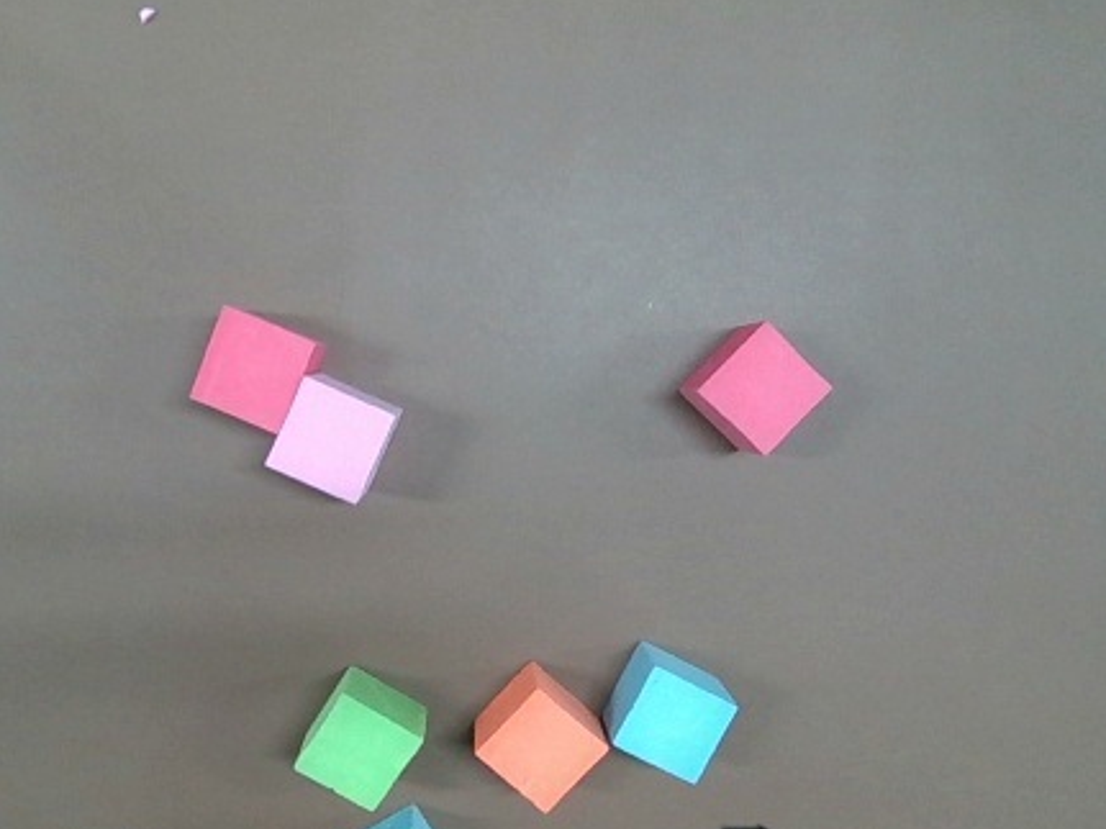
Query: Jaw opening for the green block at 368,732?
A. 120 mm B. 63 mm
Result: B.
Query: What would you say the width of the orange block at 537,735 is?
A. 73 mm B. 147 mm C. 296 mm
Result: A.
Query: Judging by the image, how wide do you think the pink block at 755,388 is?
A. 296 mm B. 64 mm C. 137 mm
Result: B.
